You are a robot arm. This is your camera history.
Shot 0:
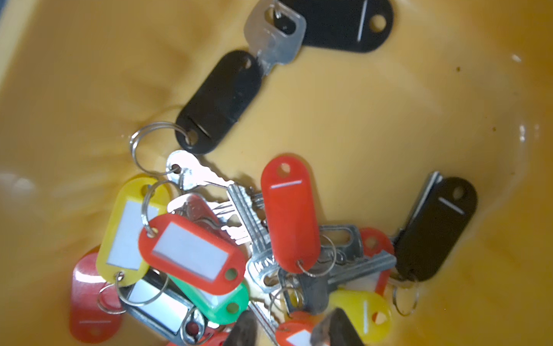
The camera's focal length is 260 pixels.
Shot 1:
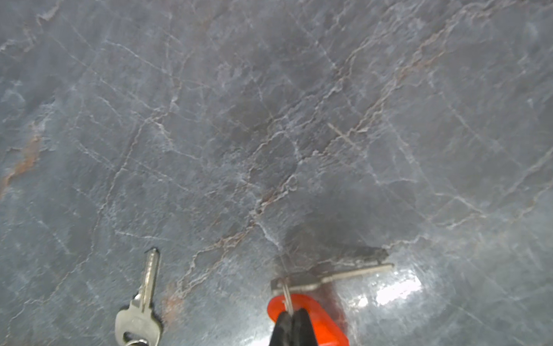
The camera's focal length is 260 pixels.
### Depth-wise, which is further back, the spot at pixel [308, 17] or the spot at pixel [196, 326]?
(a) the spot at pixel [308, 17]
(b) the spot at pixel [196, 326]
b

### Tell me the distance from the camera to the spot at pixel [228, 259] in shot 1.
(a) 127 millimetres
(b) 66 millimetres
a

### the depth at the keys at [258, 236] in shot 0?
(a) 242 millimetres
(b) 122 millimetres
b

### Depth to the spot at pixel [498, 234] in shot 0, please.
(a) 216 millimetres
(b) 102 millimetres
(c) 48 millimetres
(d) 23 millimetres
b

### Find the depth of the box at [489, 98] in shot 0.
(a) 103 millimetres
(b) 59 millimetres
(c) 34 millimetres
a

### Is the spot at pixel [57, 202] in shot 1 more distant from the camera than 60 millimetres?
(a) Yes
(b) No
a

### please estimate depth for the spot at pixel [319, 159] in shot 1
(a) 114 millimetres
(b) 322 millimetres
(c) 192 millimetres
a

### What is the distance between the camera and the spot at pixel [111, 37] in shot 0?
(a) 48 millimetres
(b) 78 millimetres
b

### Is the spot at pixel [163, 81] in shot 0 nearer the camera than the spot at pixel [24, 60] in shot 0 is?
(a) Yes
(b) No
b

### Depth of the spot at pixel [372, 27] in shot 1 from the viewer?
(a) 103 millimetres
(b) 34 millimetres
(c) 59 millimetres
a

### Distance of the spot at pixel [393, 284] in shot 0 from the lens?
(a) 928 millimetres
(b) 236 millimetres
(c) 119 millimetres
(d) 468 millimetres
c

